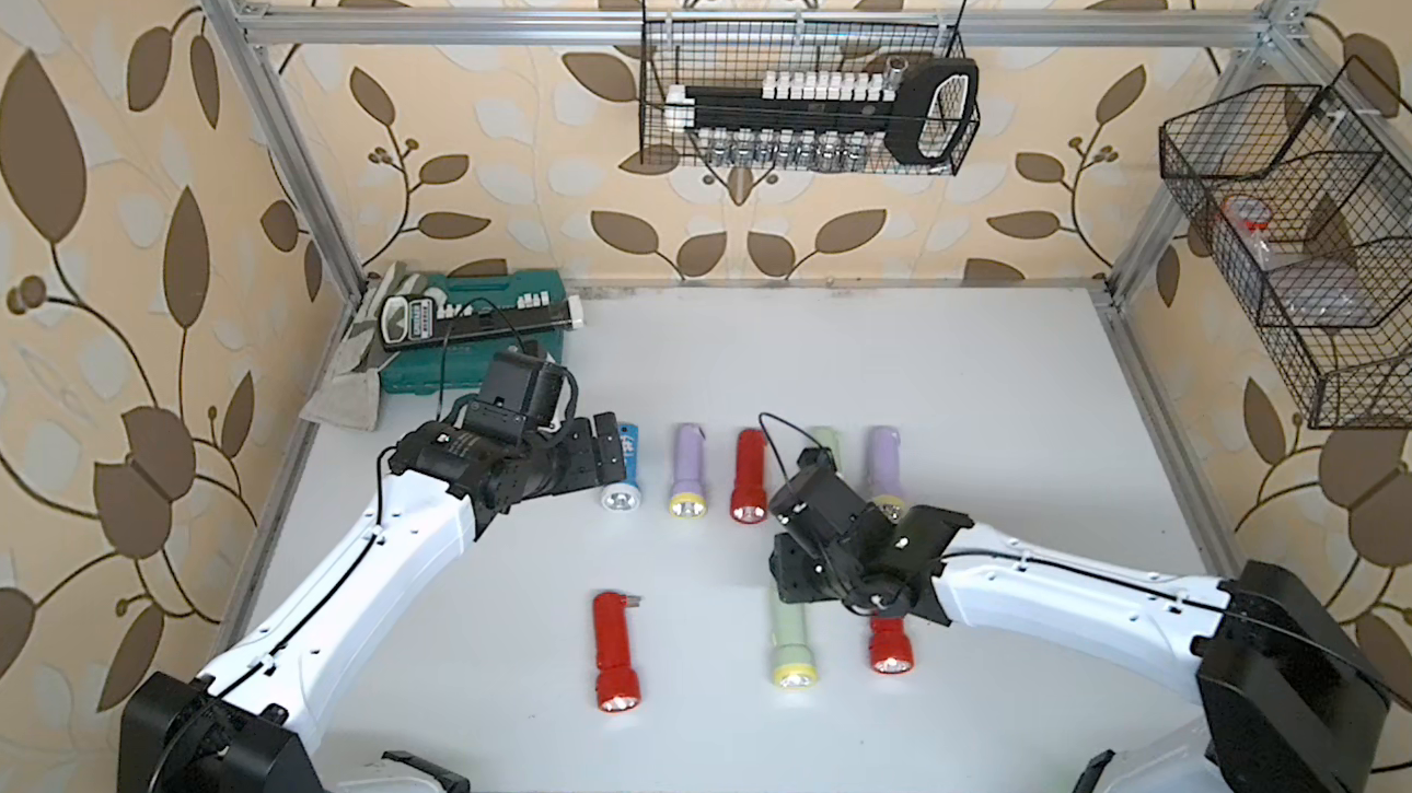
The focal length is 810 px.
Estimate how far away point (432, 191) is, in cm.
113.4
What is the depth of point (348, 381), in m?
1.113
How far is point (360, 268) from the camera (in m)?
1.251
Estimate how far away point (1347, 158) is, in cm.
79.9
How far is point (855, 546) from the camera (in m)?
0.661
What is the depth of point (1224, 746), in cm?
45.3
